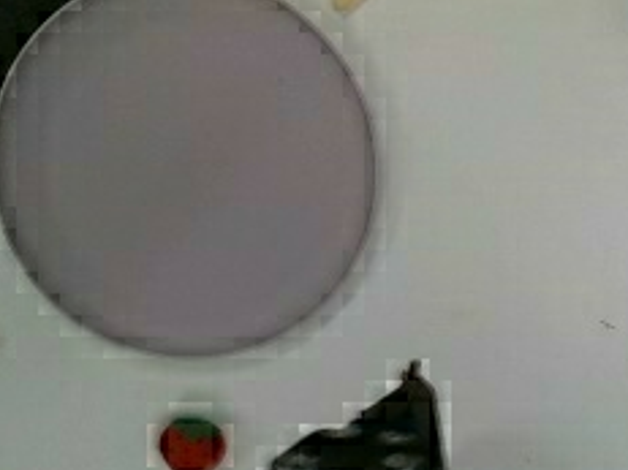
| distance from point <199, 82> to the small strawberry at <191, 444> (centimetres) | 20.8 |
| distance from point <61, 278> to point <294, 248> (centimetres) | 13.4 |
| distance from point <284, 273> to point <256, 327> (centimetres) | 3.5 |
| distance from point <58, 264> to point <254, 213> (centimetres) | 11.4 |
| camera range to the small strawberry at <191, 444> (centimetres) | 48.7 |
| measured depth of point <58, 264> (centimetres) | 49.4 |
